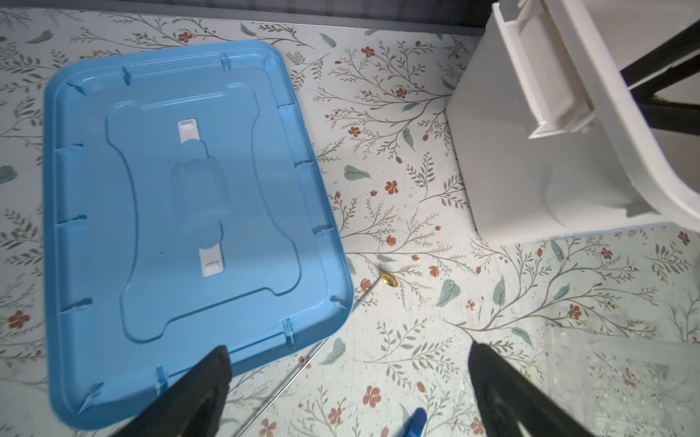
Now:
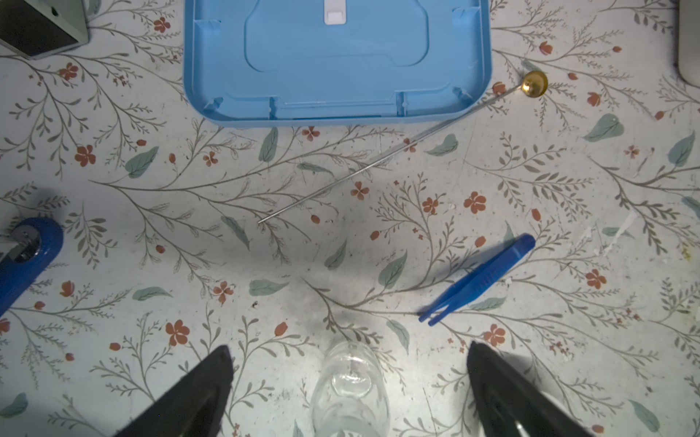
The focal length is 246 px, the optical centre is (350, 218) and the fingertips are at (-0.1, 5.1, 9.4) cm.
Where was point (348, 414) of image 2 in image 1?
out of view
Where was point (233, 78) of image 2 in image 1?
[112, 358]
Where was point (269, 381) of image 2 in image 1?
out of view
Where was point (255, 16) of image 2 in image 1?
[132, 286]
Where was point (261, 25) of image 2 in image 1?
[138, 293]
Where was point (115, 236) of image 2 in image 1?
out of view
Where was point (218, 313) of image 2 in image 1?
out of view
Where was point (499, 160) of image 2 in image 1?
[381, 348]
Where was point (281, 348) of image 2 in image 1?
out of view
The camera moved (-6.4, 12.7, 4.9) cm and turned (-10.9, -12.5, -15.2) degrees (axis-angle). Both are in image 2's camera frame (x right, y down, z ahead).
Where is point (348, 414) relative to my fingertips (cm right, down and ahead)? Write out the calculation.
Same point in image 1: out of view, so can't triangulate
Depth by eye ≈ 12.1 cm
Right of the camera ≈ -0.1 cm
Down from the camera ≈ 9.0 cm
Offset = (right, down, depth) − fingertips = (-0.1, 9.0, 12.1) − (-0.1, 5.1, 9.4) = (0.0, 3.9, 2.7) cm
Between the fingers? no
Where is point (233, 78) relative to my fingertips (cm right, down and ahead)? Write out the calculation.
Same point in image 1: (112, 358)
Lens distortion: small, but non-square pixels can throw off triangulation
Depth by eye ≈ 20.7 cm
Right of the camera ≈ -9.9 cm
Down from the camera ≈ -11.1 cm
Offset = (right, down, depth) − fingertips = (-9.9, -11.1, 20.7) − (-0.1, 5.1, 9.4) = (-9.8, -16.2, 11.3) cm
Between the fingers? no
